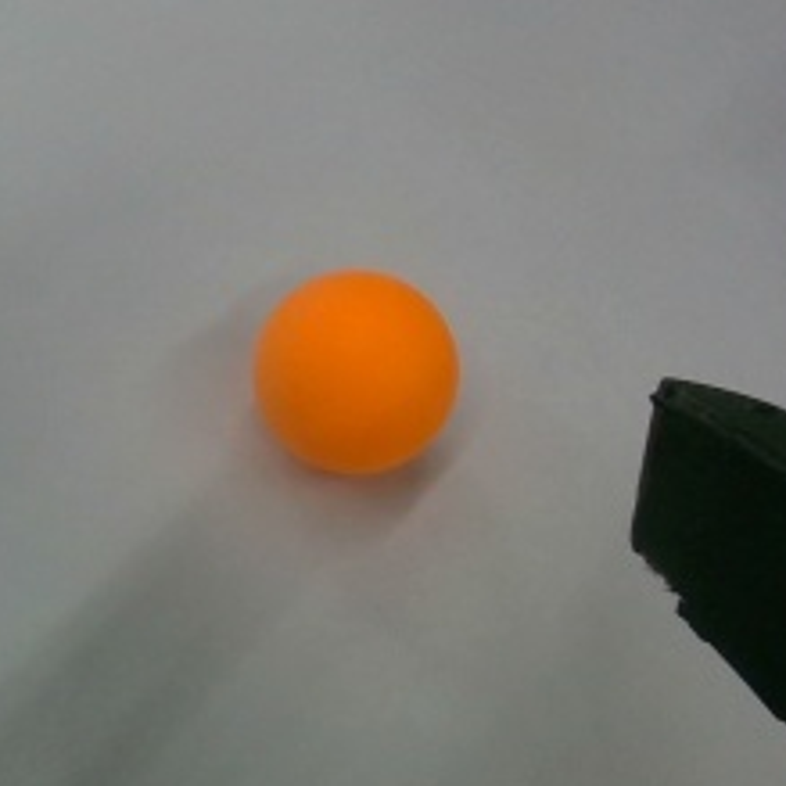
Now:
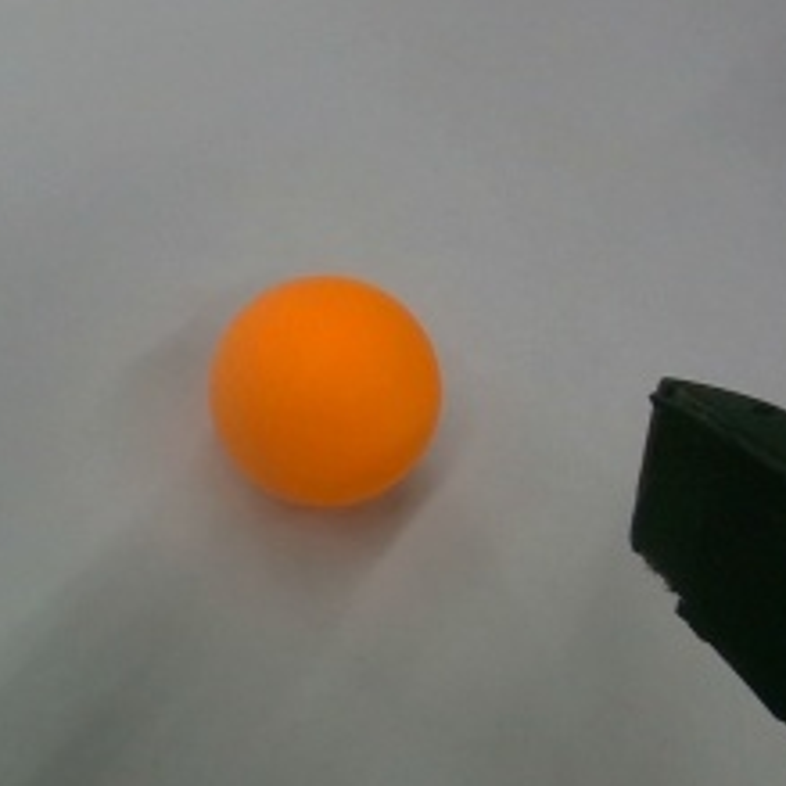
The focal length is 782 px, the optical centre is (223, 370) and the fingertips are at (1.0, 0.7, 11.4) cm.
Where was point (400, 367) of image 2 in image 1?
[423, 355]
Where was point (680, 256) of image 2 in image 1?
[678, 263]
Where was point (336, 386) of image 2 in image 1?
[367, 370]
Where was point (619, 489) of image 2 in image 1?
[620, 484]
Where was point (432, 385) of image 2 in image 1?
[451, 372]
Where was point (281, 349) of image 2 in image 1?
[318, 336]
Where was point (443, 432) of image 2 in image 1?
[457, 419]
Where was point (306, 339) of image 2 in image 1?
[341, 327]
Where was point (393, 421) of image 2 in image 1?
[416, 402]
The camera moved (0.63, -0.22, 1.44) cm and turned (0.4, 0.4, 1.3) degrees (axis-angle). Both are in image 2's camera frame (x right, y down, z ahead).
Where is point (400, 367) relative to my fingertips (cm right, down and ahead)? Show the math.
Match in image 1: (423, 355)
Lens distortion: small
Without the rotation = (423, 355) rotated by (-0.4, -0.4, -1.3) degrees = (417, 356)
Disparity in x = 417 - 400 = 17 px
Pixels from centre = 417 - 223 = 194 px
Depth = (focal length * move right - pixels from centre * move ahead) / disparity = (782 * 0.63 - 194 * 1.44) / 17 = (492.66 - 279.36) / 17 = 213.3 / 17 = 12.5 cm
Right of the camera = (x - centre x) * depth / focal length = (400 - 223) * 12.5 / 782 = 2.8 cm
Down from the camera = (y - centre y) * depth / focal length = (367 - 370) * 12.5 / 782 = 0.0 cm
Offset = (right, down, depth) - fingertips = (2.8, 0.0, 12.5) - (1.0, 0.7, 11.4) = (1.8, -0.7, 1.1) cm
Is that point where the fingertips would close? maybe
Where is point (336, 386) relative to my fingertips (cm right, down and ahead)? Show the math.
Match in image 1: (367, 370)
Lens distortion: small
Without the rotation = (367, 370) rotated by (-0.4, -0.4, -1.3) degrees = (361, 372)
Disparity in x = 361 - 336 = 25 px
Pixels from centre = 361 - 223 = 138 px
Depth = (focal length * move right - pixels from centre * move ahead) / disparity = (782 * 0.63 - 138 * 1.44) / 25 = (492.66 - 198.72) / 25 = 293.94 / 25 = 11.8 cm
Right of the camera = (x - centre x) * depth / focal length = (336 - 223) * 11.8 / 782 = 1.7 cm
Down from the camera = (y - centre y) * depth / focal length = (386 - 370) * 11.8 / 782 = 0.2 cm
Offset = (right, down, depth) - fingertips = (1.7, 0.2, 11.8) - (1.0, 0.7, 11.4) = (0.7, -0.5, 0.4) cm
Is that point where the fingertips would close? maybe
